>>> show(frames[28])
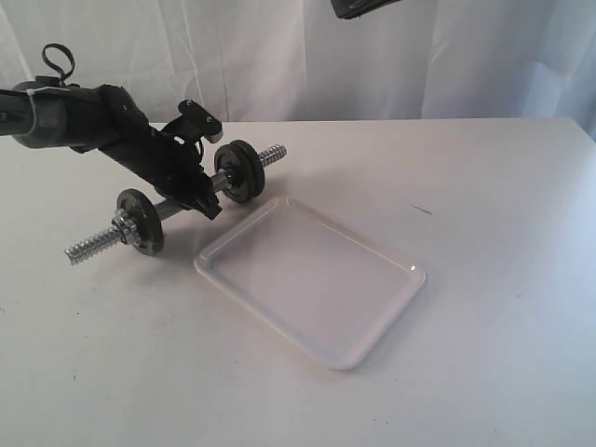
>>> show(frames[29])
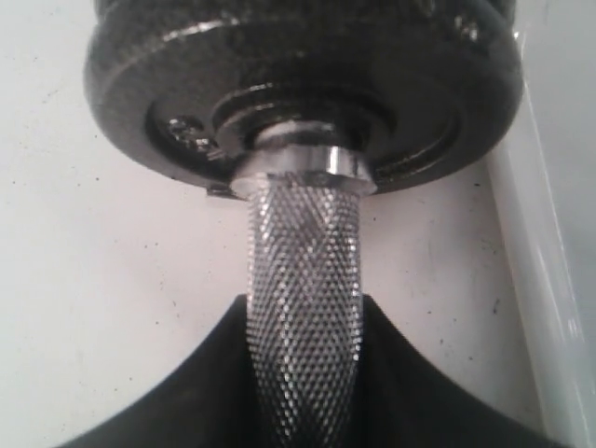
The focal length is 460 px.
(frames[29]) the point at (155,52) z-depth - 7.0 cm
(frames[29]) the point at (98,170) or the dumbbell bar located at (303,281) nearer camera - the dumbbell bar located at (303,281)
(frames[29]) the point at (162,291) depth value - 16.6 cm
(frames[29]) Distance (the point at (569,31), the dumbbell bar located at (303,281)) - 15.1 cm
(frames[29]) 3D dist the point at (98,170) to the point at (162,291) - 5.5 cm
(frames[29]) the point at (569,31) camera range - 16.9 cm
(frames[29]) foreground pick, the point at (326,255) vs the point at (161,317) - the point at (326,255)
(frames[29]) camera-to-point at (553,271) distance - 15.2 cm
